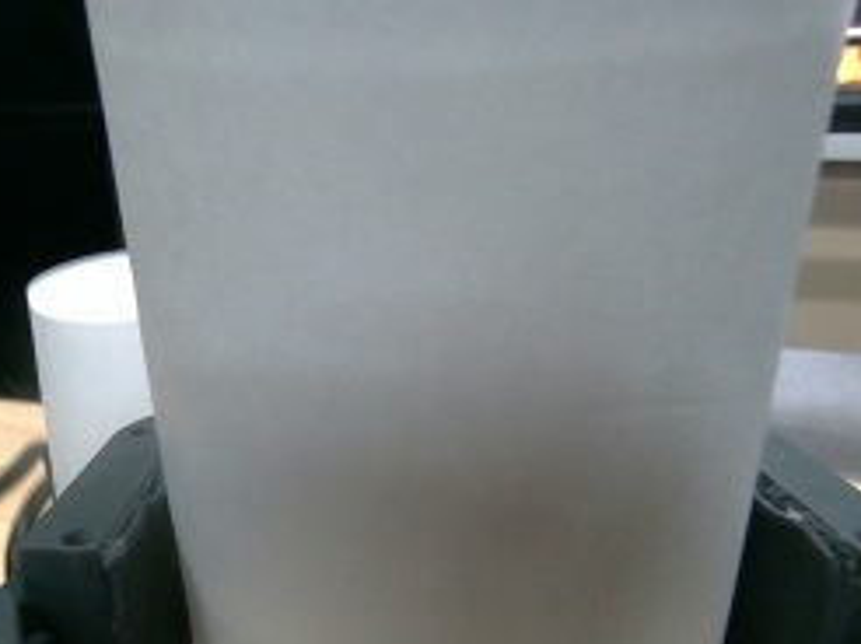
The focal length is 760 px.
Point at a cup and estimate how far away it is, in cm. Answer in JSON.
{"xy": [460, 404], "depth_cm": 5.2}
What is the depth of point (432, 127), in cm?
4.5
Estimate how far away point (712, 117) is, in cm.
4.6
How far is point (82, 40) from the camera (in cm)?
119.7
